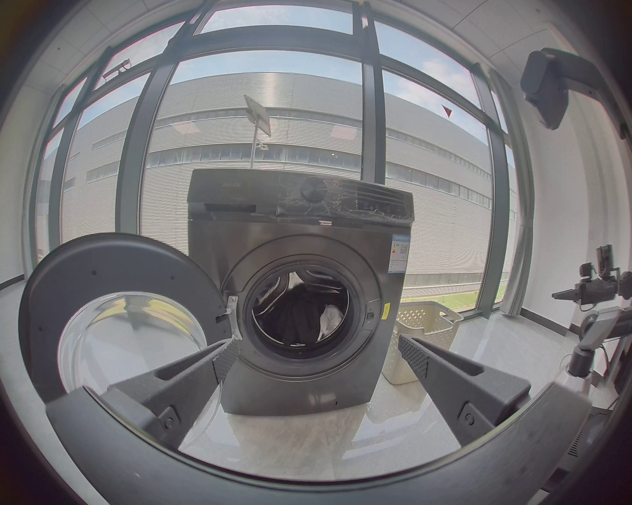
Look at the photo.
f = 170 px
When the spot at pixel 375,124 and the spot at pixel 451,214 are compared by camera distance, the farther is the spot at pixel 451,214.
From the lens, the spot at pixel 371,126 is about 81.5 cm away.
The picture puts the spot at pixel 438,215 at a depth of 108.2 cm.
